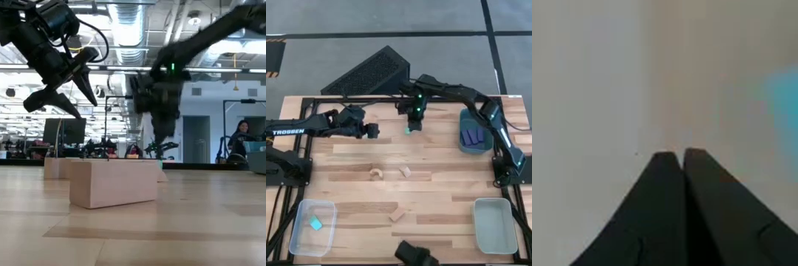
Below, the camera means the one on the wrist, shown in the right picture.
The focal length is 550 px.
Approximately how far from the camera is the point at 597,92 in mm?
198

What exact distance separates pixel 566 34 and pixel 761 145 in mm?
79

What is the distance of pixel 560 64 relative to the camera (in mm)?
202

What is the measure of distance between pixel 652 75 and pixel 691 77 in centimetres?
1.4

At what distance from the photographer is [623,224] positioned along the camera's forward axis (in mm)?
75

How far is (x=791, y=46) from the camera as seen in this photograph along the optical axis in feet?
0.548

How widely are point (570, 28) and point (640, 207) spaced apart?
13.0 centimetres

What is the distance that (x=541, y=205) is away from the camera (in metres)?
0.219

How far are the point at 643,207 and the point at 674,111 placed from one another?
109 mm

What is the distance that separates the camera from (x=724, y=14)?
0.568 feet

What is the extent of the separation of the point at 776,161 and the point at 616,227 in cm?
11.0

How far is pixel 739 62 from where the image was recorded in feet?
0.573

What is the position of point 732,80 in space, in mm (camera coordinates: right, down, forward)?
(21, -17, 177)

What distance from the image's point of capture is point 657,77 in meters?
0.187

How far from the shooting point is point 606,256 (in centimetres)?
6.6

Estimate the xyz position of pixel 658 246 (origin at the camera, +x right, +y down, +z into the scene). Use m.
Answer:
(-0.001, 0.014, 0.070)

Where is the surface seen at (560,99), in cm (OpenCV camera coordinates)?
(-4.0, -1.3, 20.5)
